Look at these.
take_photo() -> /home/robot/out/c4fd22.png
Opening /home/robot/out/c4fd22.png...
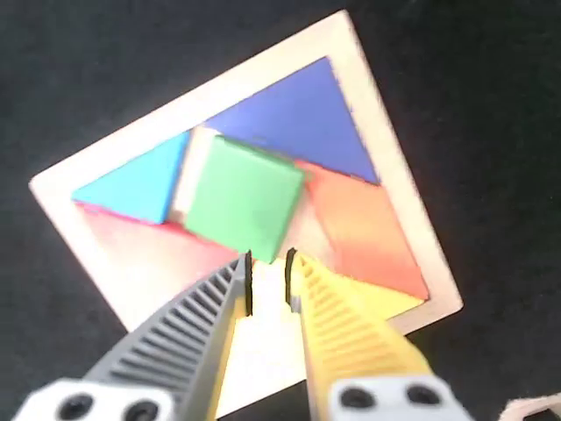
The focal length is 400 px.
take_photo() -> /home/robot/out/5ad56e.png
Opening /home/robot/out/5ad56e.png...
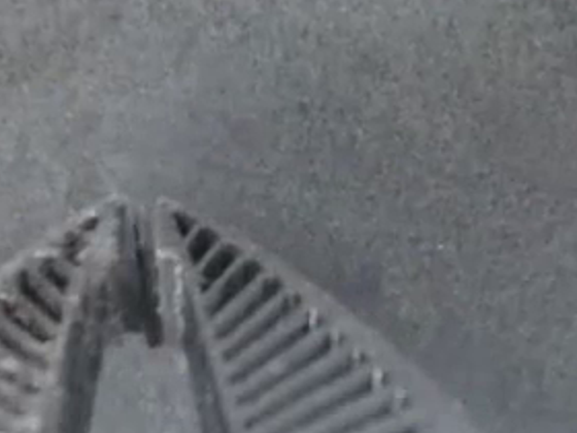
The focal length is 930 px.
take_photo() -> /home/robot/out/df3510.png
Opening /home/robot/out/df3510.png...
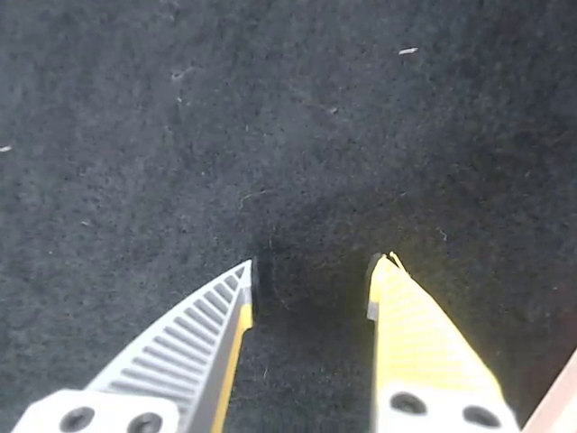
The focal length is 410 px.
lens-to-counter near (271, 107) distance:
4.6 in.
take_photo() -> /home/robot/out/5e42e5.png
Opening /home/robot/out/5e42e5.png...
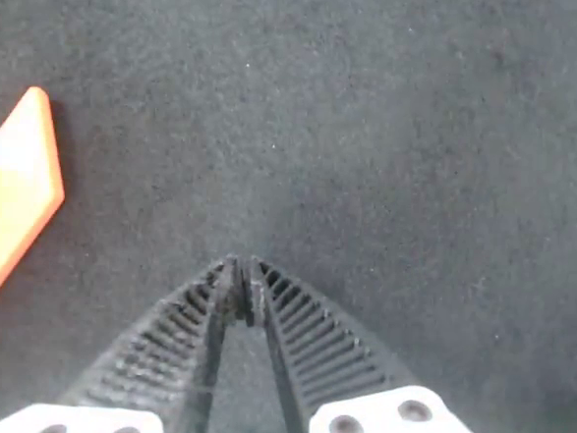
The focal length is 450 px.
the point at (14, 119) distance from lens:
5.3 in.
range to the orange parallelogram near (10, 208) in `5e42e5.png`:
5.2 in.
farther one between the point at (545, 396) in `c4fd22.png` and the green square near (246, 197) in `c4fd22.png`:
The point at (545, 396) in `c4fd22.png`.
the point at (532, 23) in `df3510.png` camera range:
4.4 in.
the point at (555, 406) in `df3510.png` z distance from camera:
5.6 in.
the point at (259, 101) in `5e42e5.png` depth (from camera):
5.6 in.
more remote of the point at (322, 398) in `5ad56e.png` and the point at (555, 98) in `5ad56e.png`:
The point at (555, 98) in `5ad56e.png`.
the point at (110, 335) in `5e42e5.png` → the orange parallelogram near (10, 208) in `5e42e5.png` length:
1.9 in.
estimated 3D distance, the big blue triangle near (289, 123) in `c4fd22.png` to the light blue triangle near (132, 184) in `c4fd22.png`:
2.4 in.
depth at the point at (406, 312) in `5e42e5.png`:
5.6 in.
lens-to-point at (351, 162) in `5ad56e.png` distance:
5.7 in.
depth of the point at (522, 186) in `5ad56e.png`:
5.8 in.
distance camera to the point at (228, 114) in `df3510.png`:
4.6 in.
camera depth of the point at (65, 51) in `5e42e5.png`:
5.5 in.
